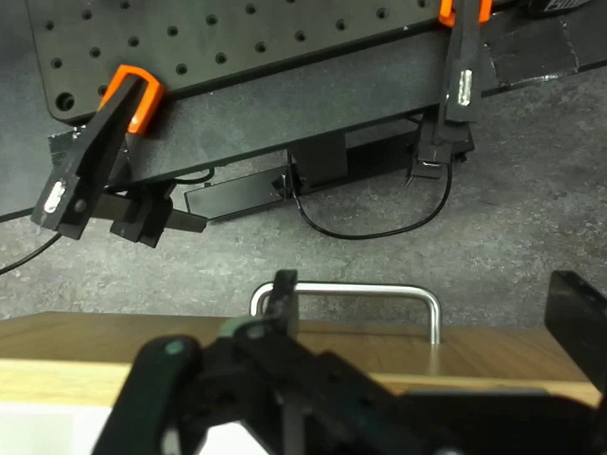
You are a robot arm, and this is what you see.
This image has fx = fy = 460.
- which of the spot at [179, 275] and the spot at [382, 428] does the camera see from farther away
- The spot at [179, 275] lies farther out.
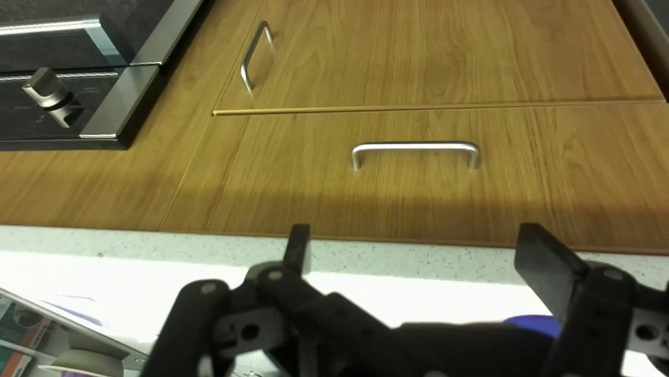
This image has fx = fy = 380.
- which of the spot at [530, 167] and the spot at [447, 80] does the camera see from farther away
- The spot at [447, 80] lies farther out.
